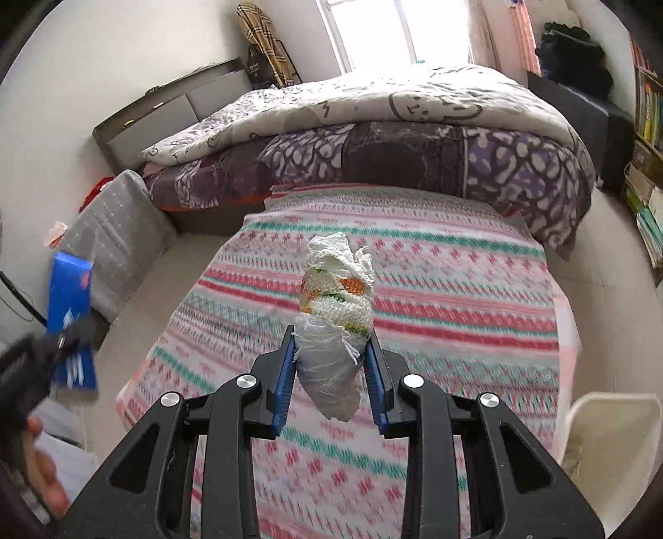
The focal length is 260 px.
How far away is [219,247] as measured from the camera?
1053mm

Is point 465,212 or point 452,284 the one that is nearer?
point 452,284

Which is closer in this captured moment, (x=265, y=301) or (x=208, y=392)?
(x=208, y=392)

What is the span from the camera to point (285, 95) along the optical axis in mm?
1440

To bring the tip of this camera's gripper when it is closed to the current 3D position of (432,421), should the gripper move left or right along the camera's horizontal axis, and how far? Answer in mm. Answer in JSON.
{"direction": "right", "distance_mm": 26}

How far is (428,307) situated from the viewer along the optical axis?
0.978ft

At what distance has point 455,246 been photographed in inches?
13.47

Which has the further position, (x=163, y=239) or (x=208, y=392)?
(x=163, y=239)

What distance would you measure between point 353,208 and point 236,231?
27.42 inches

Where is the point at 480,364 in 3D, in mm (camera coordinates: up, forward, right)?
(-101, 231, 163)

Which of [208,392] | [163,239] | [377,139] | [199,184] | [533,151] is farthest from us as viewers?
[163,239]

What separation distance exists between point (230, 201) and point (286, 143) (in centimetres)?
29.6

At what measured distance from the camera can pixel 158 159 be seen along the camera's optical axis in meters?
1.09

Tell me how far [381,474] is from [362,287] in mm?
207

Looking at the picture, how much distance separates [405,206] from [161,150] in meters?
1.39

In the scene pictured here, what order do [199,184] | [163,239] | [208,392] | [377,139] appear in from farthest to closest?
[163,239]
[199,184]
[377,139]
[208,392]

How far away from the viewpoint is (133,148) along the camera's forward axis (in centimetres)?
112.1

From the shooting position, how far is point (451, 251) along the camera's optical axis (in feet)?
1.12

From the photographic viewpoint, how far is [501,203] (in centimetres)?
40.8

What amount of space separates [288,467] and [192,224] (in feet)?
3.98

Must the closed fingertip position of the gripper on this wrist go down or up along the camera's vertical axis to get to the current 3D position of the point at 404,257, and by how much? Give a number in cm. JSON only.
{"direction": "up", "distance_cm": 5.6}

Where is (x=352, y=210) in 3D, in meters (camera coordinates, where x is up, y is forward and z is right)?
(0.111, 0.457, 0.037)

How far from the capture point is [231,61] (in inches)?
64.57

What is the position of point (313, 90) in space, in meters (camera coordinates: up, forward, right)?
(1.034, 1.195, -0.101)

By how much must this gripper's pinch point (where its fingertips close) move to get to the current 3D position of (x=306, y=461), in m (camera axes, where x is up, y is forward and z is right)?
(-0.165, 0.086, -0.028)

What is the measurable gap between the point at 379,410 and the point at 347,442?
202 millimetres

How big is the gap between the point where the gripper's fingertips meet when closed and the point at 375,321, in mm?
189
